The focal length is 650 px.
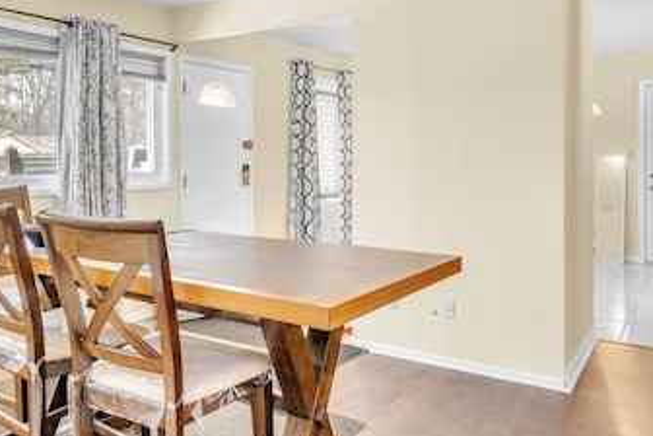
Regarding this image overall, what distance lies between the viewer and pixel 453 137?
3735 mm

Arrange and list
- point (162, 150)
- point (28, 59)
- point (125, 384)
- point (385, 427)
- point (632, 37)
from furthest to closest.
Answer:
point (632, 37), point (162, 150), point (28, 59), point (385, 427), point (125, 384)

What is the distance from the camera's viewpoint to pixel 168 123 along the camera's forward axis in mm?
4712

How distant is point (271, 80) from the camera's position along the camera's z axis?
5824mm

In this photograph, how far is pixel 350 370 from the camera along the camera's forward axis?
12.1ft

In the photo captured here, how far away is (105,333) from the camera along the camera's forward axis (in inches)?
81.0

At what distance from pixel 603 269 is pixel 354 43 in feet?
14.2

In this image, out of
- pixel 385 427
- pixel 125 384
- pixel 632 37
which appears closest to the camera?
pixel 125 384

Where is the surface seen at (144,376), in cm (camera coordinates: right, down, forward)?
(-50, 43, 175)

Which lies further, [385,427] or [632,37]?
[632,37]

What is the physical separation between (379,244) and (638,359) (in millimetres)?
1589

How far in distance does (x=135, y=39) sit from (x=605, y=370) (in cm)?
357

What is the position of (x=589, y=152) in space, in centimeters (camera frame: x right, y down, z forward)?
(162, -42, 431)

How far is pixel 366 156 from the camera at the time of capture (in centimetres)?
403

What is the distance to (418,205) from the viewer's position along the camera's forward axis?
12.7 feet

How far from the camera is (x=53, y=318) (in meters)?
2.28

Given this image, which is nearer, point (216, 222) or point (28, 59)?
point (28, 59)

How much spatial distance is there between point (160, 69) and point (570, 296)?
3065mm

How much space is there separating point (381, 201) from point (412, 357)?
0.92 metres

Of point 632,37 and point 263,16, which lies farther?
point 632,37

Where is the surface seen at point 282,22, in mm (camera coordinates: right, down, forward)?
(-297, -1305, 4254)

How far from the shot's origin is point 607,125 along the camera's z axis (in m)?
7.49

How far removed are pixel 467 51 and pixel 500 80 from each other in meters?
0.25
